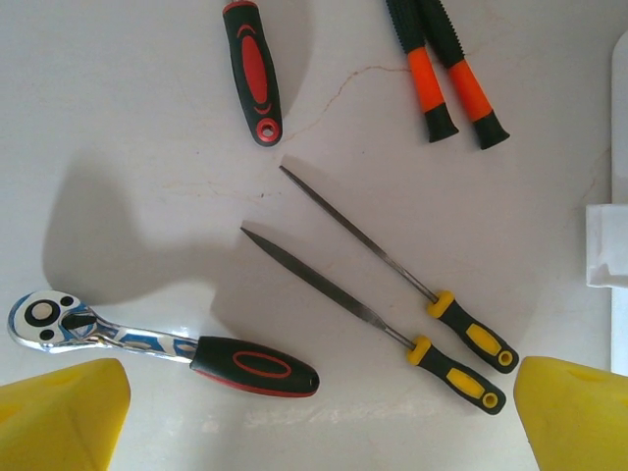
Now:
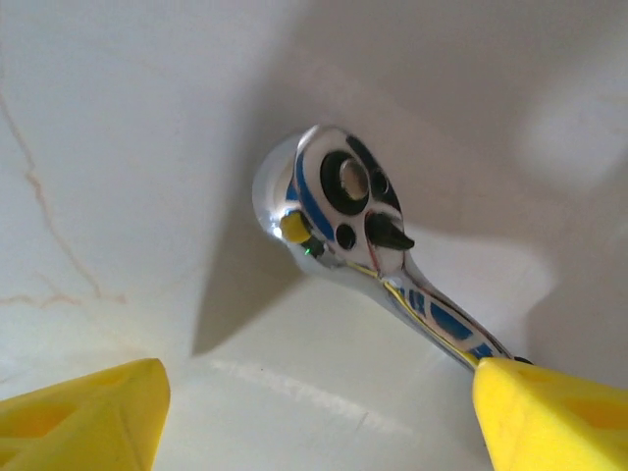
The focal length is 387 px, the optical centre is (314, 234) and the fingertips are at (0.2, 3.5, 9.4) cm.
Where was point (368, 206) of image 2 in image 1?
[61, 315]
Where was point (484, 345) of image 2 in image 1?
[177, 340]
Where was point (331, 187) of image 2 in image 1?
[31, 319]
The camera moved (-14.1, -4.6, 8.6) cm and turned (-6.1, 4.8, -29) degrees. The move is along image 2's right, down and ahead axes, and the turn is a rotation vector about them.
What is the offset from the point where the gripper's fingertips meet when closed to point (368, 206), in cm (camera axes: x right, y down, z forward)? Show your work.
Match in image 1: (61, 315)
Lens distortion: small
Corrected for the turn = (61, 315) rotated by (6.1, -4.8, 29) degrees = (15, 129)
Parallax in x = 15 - 368 = -353 px
Pixels from centre = 15 - 314 = -299 px
Depth = (focal length · move right - pixels from centre · move ahead) / parallax = (387 · (-14.1) - (-299) · 8.6) / (-353) = (-5456.7 - (-2571.4)) / (-353) = -2885.3 / (-353) = 8.2 cm
Right of the camera = (x - centre x) · depth / focal length = (368 - 314) · 8.2 / 387 = 1.1 cm
Down from the camera = (y - centre y) · depth / focal length = (206 - 234) · 8.2 / 387 = -0.6 cm
Offset = (right, down, depth) - fingertips = (1.1, -0.6, 8.2) - (0.2, 3.5, 9.4) = (0.9, -4.1, -1.2) cm
If I closed now, would that point be between the fingertips? no
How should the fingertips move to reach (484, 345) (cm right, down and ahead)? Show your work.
Match in image 1: (177, 340)
Lens distortion: small
Corrected for the turn = (177, 340) rotated by (6.1, -4.8, 29) degrees = (117, 213)
Parallax in x = 117 - 484 = -367 px
Pixels from centre = 117 - 314 = -197 px
Depth = (focal length · move right - pixels from centre · move ahead) / parallax = (387 · (-14.1) - (-197) · 8.6) / (-367) = (-5456.7 - (-1694.2)) / (-367) = -3762.5 / (-367) = 10.3 cm
Right of the camera = (x - centre x) · depth / focal length = (484 - 314) · 10.3 / 387 = 4.5 cm
Down from the camera = (y - centre y) · depth / focal length = (345 - 234) · 10.3 / 387 = 3.0 cm
Offset = (right, down, depth) - fingertips = (4.5, 3.0, 10.3) - (0.2, 3.5, 9.4) = (4.3, -0.5, 0.9) cm
If I closed now, would that point be between the fingertips? maybe
